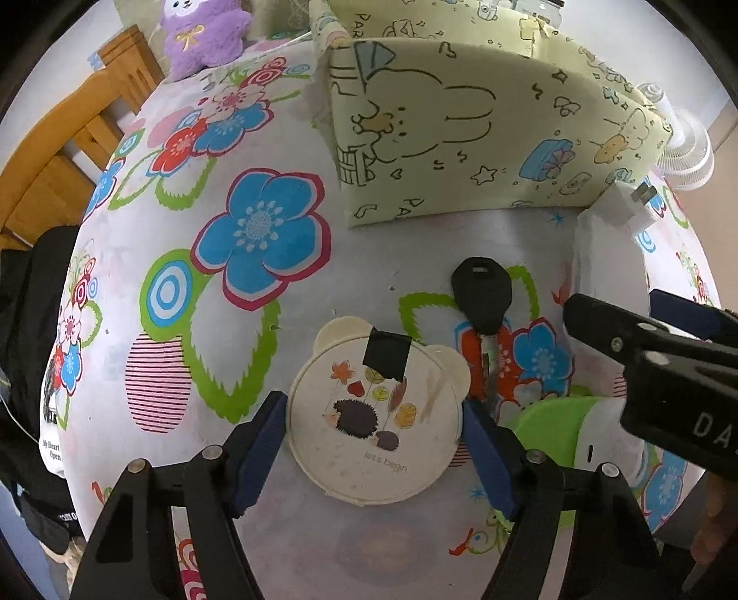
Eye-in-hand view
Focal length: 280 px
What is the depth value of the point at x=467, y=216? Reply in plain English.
In this image, the depth of the point at x=467, y=216 is roughly 0.147 meters.

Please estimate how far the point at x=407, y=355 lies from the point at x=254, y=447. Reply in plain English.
A string stretched from the point at x=407, y=355 to the point at x=254, y=447 would measure 0.072 meters.

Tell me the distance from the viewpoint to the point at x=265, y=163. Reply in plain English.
The point at x=265, y=163 is at a depth of 0.160 meters.

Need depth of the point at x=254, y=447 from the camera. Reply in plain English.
The distance between the lens and the point at x=254, y=447 is 0.078 meters.

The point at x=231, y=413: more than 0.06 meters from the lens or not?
Yes

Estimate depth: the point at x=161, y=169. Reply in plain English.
In camera coordinates, the point at x=161, y=169 has a depth of 0.166 meters.

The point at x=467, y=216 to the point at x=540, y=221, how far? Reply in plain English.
Measured point to point, the point at x=467, y=216 and the point at x=540, y=221 are 0.053 meters apart.

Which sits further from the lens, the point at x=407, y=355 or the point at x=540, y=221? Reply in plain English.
Given the point at x=540, y=221 and the point at x=407, y=355, the farther one from the lens is the point at x=540, y=221.

